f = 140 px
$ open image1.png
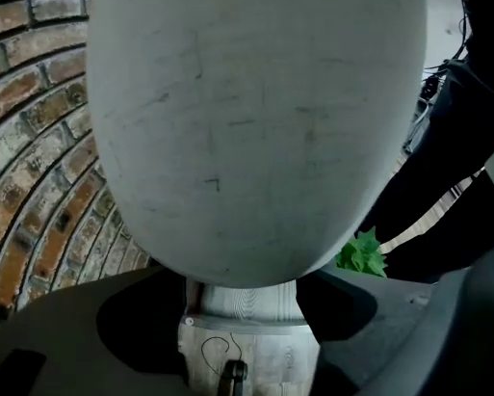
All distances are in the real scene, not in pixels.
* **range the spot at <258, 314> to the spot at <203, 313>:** 8.7 centimeters
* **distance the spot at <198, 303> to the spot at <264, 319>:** 10.9 centimeters
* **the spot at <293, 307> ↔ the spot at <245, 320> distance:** 8.4 centimeters
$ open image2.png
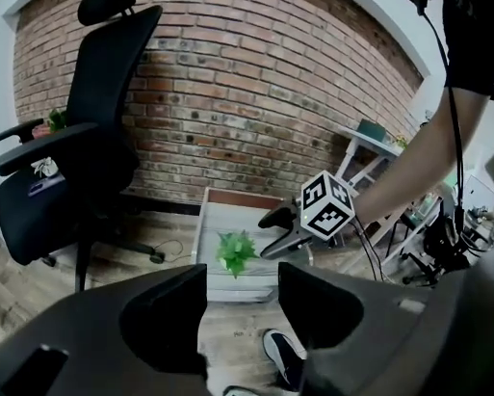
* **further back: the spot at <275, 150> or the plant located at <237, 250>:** the spot at <275, 150>
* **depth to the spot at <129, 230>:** 69.8 centimeters
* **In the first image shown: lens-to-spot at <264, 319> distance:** 19.9 centimeters
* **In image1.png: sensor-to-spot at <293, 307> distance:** 21.2 centimeters
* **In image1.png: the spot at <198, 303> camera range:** 20.9 centimeters
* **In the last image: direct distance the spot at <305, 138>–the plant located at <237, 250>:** 68.2 centimeters
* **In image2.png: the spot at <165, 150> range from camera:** 65.9 centimeters
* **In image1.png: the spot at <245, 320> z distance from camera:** 18.9 centimeters
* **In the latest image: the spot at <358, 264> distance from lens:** 92.1 centimeters
